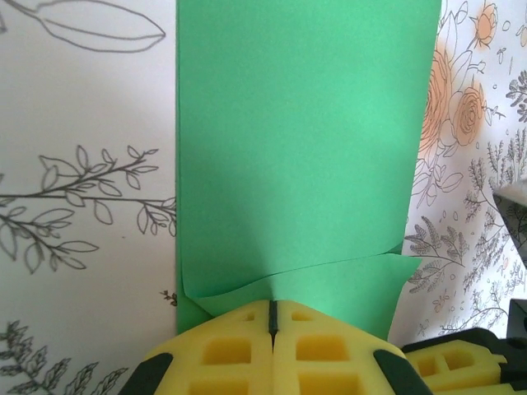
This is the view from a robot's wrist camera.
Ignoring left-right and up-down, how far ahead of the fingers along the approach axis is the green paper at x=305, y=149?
Close to 1.9 centimeters.
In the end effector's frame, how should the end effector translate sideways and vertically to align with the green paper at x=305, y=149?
Move the gripper 0.9 centimeters to the right and 4.4 centimeters up.
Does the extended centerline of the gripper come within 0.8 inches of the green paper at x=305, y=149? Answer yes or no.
no
